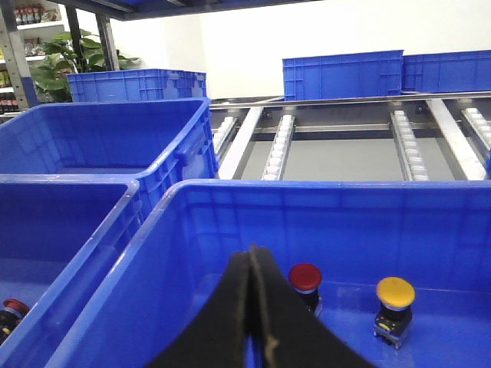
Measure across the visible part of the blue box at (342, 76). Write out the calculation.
True size ≈ 42.6 cm
Edges: (284, 80), (401, 72)
Size in the image = √((401 - 284)² + (80 - 72)²) = 117 px
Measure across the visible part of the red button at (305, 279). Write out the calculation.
True size ≈ 3.3 cm
Edges: (305, 263), (305, 290)
Size in the image = 290 - 263 = 27 px
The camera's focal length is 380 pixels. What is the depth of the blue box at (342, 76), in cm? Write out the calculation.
Distance from the camera = focal length · true size / size in the image = 380 · 42.6 / 117 = 138.4 cm
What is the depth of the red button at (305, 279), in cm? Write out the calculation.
Distance from the camera = focal length · true size / size in the image = 380 · 3.3 / 27 = 46.4 cm
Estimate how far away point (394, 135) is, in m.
0.97
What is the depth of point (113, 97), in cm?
163.5
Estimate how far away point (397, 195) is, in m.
0.43
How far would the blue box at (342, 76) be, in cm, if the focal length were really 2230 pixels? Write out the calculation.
Distance from the camera = focal length · true size / size in the image = 2230 · 42.6 / 117 = 811.9 cm
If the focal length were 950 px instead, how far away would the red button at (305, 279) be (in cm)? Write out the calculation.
Distance from the camera = focal length · true size / size in the image = 950 · 3.3 / 27 = 116.1 cm
